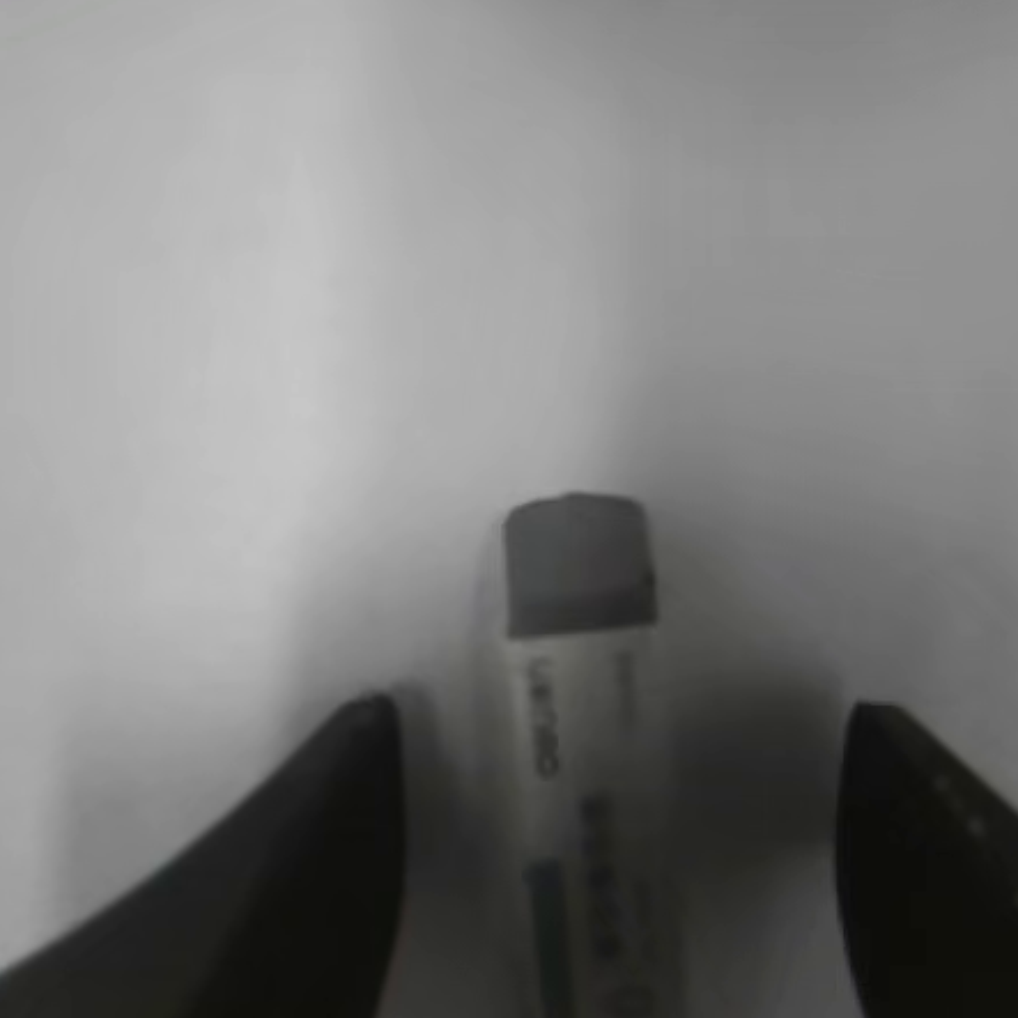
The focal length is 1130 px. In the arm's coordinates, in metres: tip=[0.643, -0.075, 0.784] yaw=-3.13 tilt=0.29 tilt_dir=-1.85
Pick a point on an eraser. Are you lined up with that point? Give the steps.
Eraser: at (594, 823)
Going straight down, the gripper lands at: (620, 819)
Error right in the image ≈ -0.003 m
Error up in the image ≈ 0.001 m
Image right, in the arm's axes = (cos(yaw), sin(yaw)) = (cos(-3.13), sin(-3.13)) = (-1.000, -0.012)
Image up, in the arm's axes = (-sin(yaw), cos(yaw)) = (0.012, -1.000)
Move = error right × image right + error up × image up = -0.003 × (-1.000, -0.012) + 0.001 × (0.012, -1.000) = (0.003, -0.001) m
New position = tip + move = (0.643, -0.075) + (0.003, -0.001) = (0.646, -0.076) m
Length of the move = √(0.003² + (-0.001)²) = 0.003 m
Lined up (within 0.02 m)? 0.003 < 0.02, so yes
